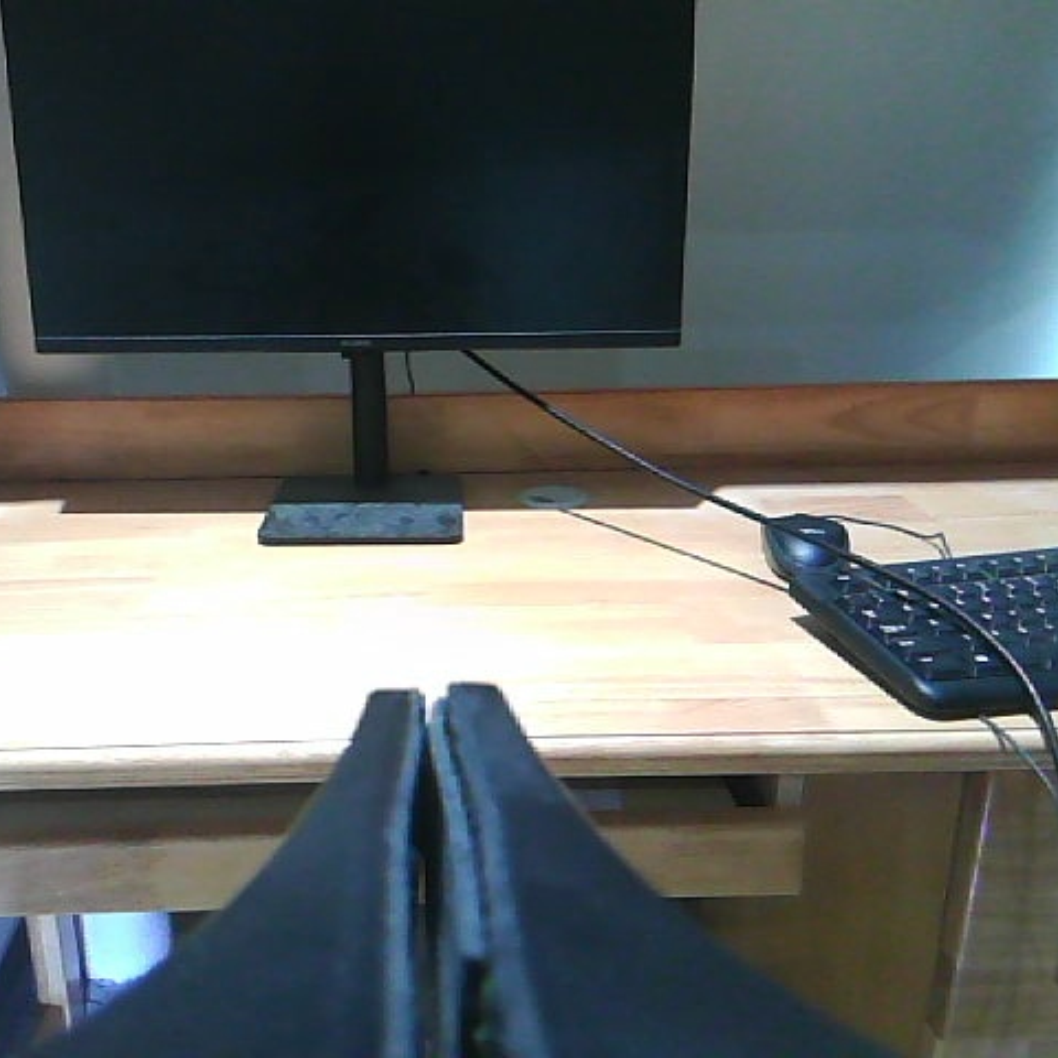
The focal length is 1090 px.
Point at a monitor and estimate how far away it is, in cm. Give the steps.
Position in the image: (353, 177)
Edges: (27, 272), (682, 272)
Apparent size = 682 - 27 = 655 px
Real size ≈ 53.0 cm
Distance from the camera = focal length × real size / apparent size = 1090 × 53.0 / 655 = 88.2 cm
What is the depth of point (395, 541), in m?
0.910
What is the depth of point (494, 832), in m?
0.085
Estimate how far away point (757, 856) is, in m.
0.642
